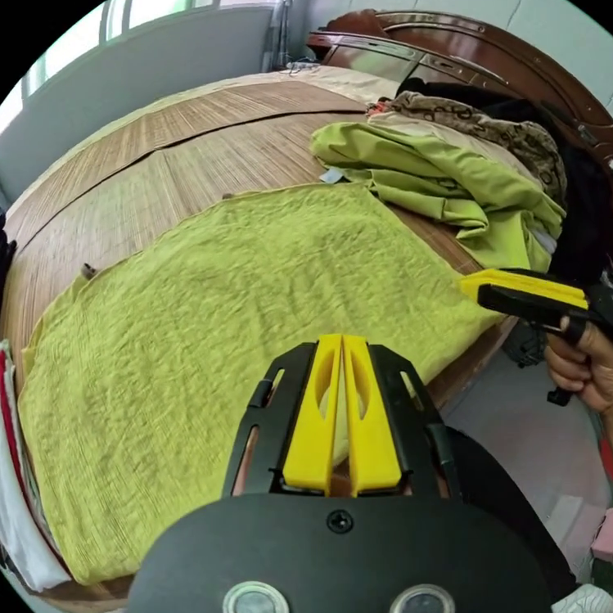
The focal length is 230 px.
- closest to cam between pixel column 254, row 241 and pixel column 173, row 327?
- Pixel column 173, row 327
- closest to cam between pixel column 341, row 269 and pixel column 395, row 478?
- Pixel column 395, row 478
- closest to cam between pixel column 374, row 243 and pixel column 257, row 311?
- Pixel column 257, row 311
